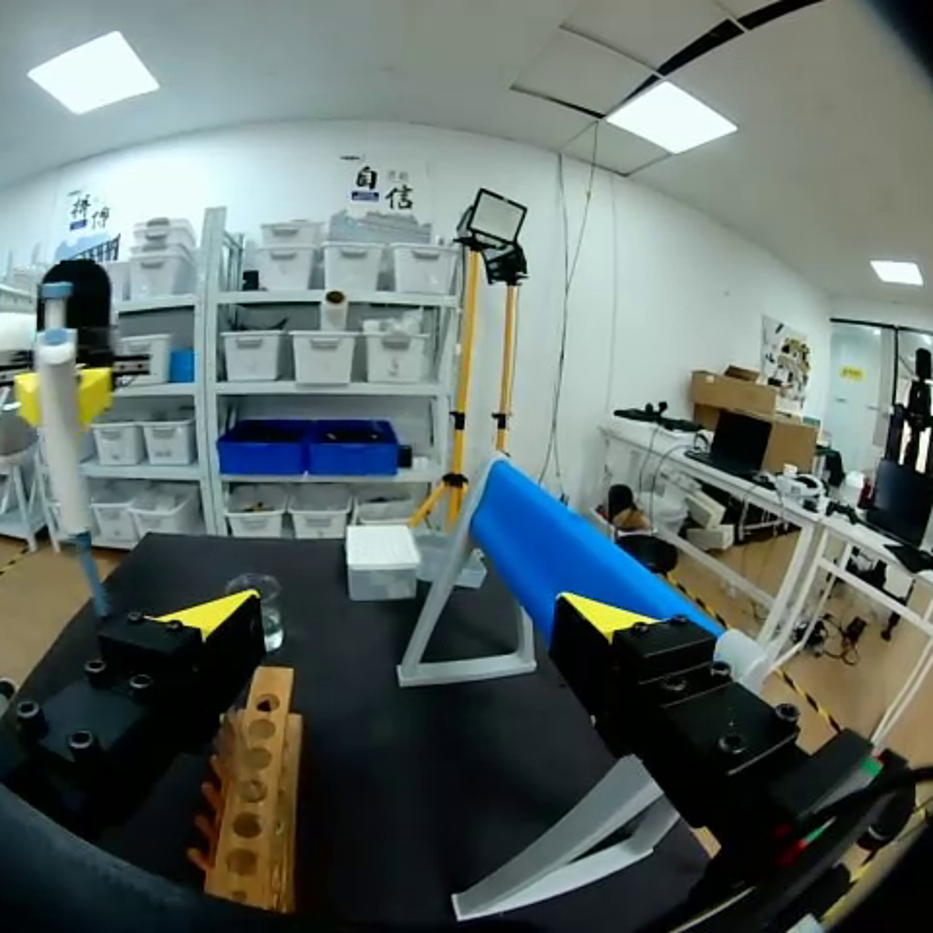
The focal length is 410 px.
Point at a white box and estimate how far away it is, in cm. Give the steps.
Position in the image: (383, 554)
Opposite edges: (346, 563), (418, 563)
Apparent size = 418 − 346 = 72 px
Real size ≈ 10.3 cm
Distance = focal length × real size / apparent size = 410 × 10.3 / 72 = 58.7 cm
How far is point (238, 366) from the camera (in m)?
1.74
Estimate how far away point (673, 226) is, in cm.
237.1
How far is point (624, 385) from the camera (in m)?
2.62
